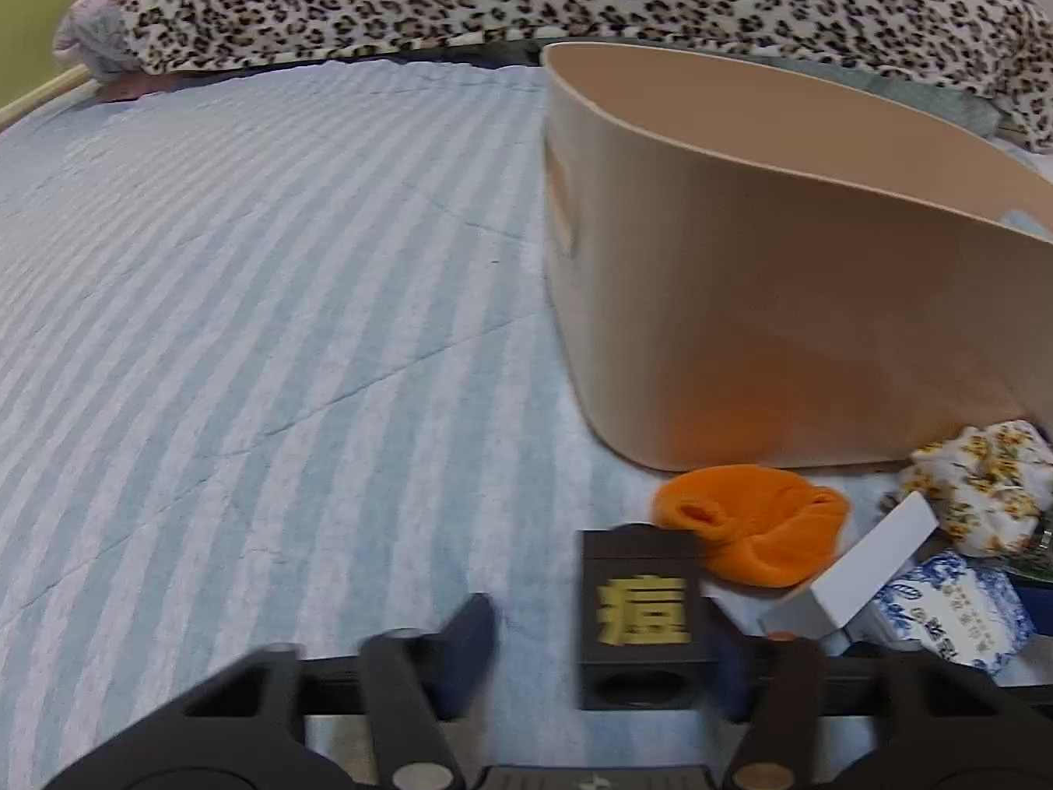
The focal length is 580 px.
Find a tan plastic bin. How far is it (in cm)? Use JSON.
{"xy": [786, 268], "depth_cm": 13.0}
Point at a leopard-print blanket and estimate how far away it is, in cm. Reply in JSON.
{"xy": [937, 22], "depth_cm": 48.5}
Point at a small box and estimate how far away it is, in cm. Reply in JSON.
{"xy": [643, 655], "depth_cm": 12.5}
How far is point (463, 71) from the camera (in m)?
0.515
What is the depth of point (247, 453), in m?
0.176
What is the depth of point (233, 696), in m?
0.076
